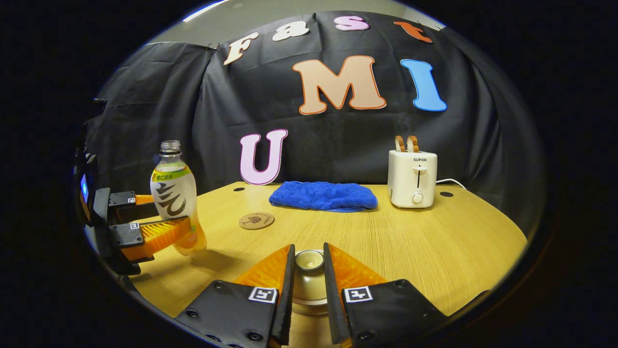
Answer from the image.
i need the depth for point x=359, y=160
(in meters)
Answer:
Somewhere near 0.663m.
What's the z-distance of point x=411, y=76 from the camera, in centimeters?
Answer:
Estimated at 44.5cm.
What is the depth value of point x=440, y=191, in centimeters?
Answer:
Roughly 44.8cm.
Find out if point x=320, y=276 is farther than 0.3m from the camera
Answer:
No
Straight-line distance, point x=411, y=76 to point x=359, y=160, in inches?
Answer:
They're about 20.8in apart.
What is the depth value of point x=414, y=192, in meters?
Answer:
The camera is 0.346m from point x=414, y=192.
